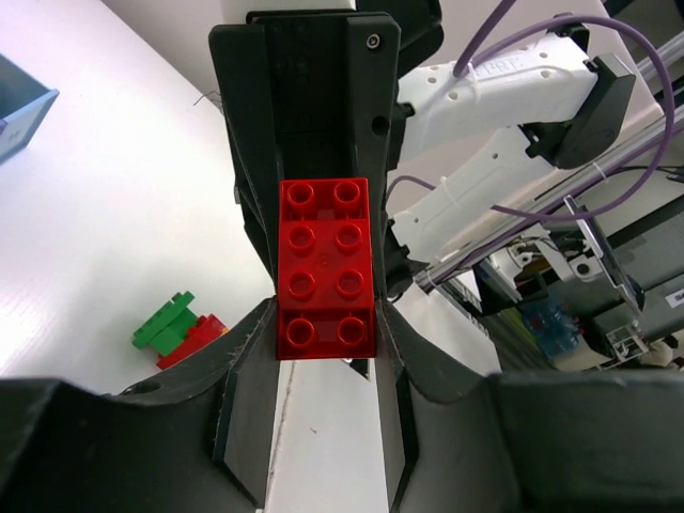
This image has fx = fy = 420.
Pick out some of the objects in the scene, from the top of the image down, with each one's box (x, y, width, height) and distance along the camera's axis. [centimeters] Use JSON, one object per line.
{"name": "blue box", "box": [0, 55, 59, 110], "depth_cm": 37.2}
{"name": "green toy brick", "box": [133, 292, 62, 56], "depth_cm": 35.0}
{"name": "green toy brick", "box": [150, 309, 48, 47], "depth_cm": 35.8}

